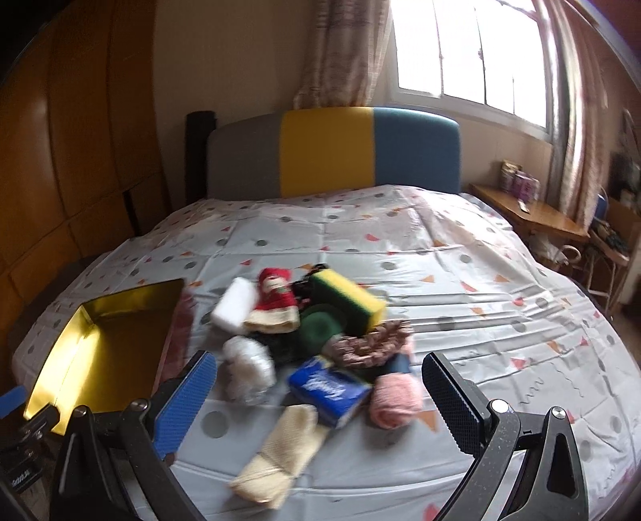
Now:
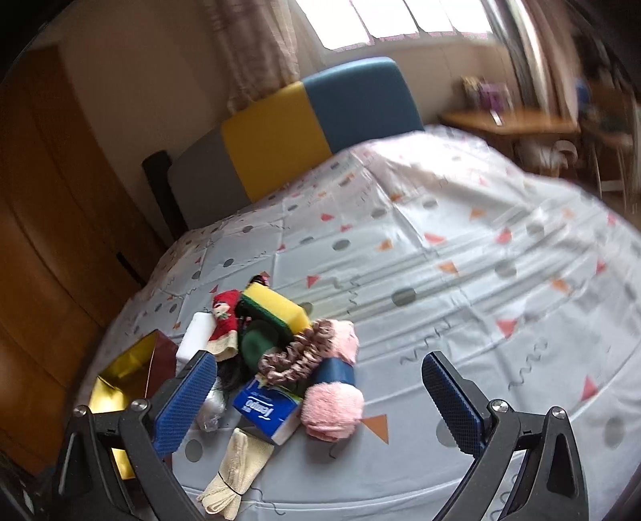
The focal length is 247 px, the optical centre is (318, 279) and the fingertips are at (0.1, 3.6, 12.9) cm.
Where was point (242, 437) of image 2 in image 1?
[311, 413]
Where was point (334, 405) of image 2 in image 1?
[410, 392]
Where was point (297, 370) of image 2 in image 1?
[376, 357]
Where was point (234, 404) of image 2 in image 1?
[288, 380]
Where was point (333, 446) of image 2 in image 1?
[391, 433]
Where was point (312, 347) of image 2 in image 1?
[393, 339]
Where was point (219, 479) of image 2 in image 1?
[263, 461]
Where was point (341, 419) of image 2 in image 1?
[415, 404]
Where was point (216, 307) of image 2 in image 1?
[270, 279]
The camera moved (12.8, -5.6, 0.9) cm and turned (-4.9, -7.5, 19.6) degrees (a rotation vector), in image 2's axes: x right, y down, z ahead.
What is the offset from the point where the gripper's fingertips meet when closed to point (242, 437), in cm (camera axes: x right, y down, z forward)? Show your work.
Same point in image 1: (311, 413)
Lens distortion: too large to triangulate
Estimated depth: about 18.8 cm
Right of the camera: about -7.2 cm
Down from the camera: about 14.7 cm
Offset = (right, down, depth) - fingertips = (-7.2, 14.7, 18.8) - (0.1, 3.6, 12.9) = (-7.3, 11.1, 5.9) cm
If I closed now, would that point be between the fingertips? no
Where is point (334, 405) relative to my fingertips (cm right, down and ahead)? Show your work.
Same point in image 1: (410, 392)
Lens distortion: too large to triangulate
Estimated depth: about 18.8 cm
Right of the camera: about 1.3 cm
Down from the camera: about 10.6 cm
Offset = (right, down, depth) - fingertips = (1.3, 10.6, 18.8) - (0.1, 3.6, 12.9) = (1.2, 7.0, 5.9) cm
If I closed now, would that point be between the fingertips? no
